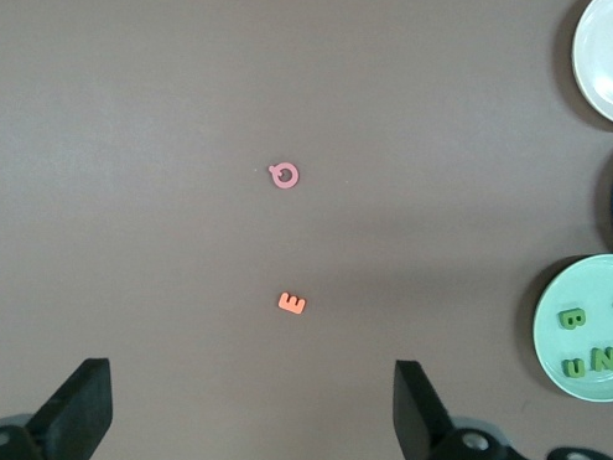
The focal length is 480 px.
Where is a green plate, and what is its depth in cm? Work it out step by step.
Location: (604, 318)
Edges: (604, 254), (604, 401)
Span in pixels = 401 - 254 = 147 px
Actual span ≈ 19.7 cm
Depth = focal length · actual span / span in pixels = 480 · 19.7 / 147 = 64.3 cm
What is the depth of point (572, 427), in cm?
66.2
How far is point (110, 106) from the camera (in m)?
0.609
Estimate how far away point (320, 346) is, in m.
0.639
